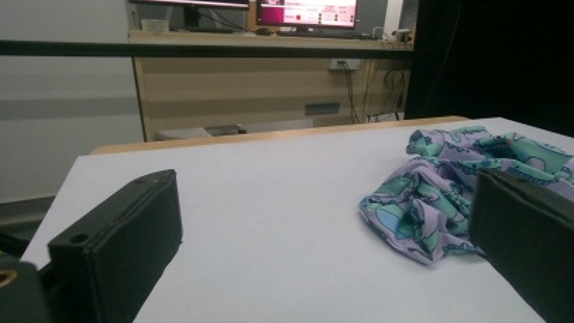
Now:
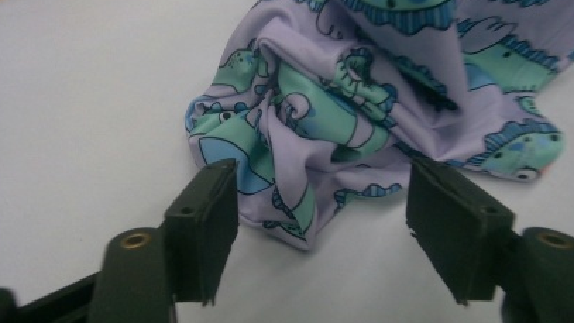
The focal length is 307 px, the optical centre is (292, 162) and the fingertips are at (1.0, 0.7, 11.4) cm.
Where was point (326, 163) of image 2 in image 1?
[443, 225]
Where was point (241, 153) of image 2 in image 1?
[396, 218]
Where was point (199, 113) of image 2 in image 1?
[368, 202]
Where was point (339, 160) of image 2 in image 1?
[448, 227]
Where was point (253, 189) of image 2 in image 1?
[399, 237]
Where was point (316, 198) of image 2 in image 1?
[438, 238]
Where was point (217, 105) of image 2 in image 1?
[379, 200]
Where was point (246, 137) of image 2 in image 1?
[398, 212]
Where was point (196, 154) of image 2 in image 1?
[372, 215]
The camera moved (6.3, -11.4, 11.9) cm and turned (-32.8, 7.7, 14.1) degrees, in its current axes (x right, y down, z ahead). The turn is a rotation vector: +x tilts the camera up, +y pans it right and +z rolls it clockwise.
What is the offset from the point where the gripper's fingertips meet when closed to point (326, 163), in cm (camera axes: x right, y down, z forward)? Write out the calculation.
In image 1: (443, 225)
Lens distortion: small
Without the rotation = (443, 225) rotated by (32.8, -7.7, -14.1) degrees = (393, 10)
Shift in y = 10 - 163 = -153 px
Pixels from centre = 10 - 162 = -152 px
Depth = (focal length × move down - pixels from centre × move ahead) / shift = (307 × (-11.4) - (-152) × 11.9) / (-153) = (-3499.8 - (-1808.8)) / (-153) = -1691 / (-153) = 11.1 cm
Right of the camera = (x - centre x) × depth / focal length = (326 - 292) × 11.1 / 307 = 1.2 cm
Down from the camera = (y - centre y) × depth / focal length = (163 - 162) × 11.1 / 307 = 0.0 cm
From the fingertips = (right, down, depth) - fingertips = (1.2, 0.0, 11.1) - (1.0, 0.7, 11.4) = (0.2, -0.7, -0.3) cm
Between the fingers? yes
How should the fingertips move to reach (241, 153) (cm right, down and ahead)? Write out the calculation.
In image 1: (396, 218)
Lens distortion: small
Without the rotation = (396, 218) rotated by (32.8, -7.7, -14.1) degrees = (346, 14)
Shift in y = 14 - 153 = -139 px
Pixels from centre = 14 - 162 = -148 px
Depth = (focal length × move down - pixels from centre × move ahead) / shift = (307 × (-11.4) - (-148) × 11.9) / (-139) = (-3499.8 - (-1761.2)) / (-139) = -1738.6 / (-139) = 12.5 cm
Right of the camera = (x - centre x) × depth / focal length = (241 - 292) × 12.5 / 307 = -2.1 cm
Down from the camera = (y - centre y) × depth / focal length = (153 - 162) × 12.5 / 307 = -0.4 cm
From the fingertips = (right, down, depth) - fingertips = (-2.1, -0.4, 12.5) - (1.0, 0.7, 11.4) = (-3.1, -1.1, 1.1) cm
Between the fingers? maybe
